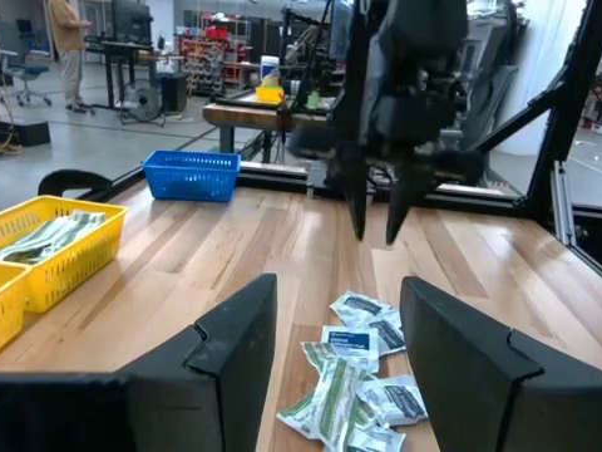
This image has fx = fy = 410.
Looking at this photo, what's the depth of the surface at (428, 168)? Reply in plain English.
0.390 m from the camera.

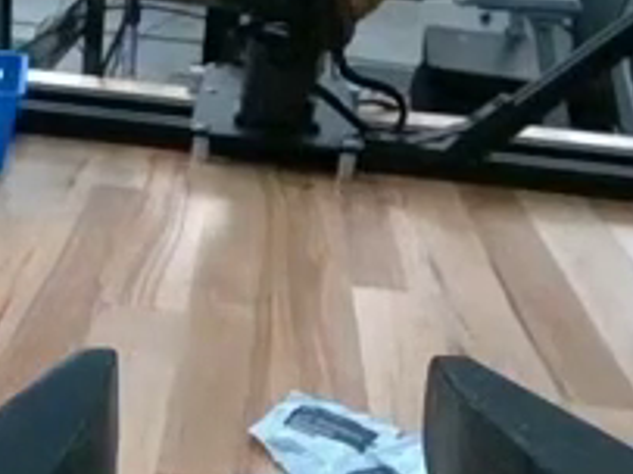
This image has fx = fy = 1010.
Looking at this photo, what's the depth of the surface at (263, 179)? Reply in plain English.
0.724 m from the camera.

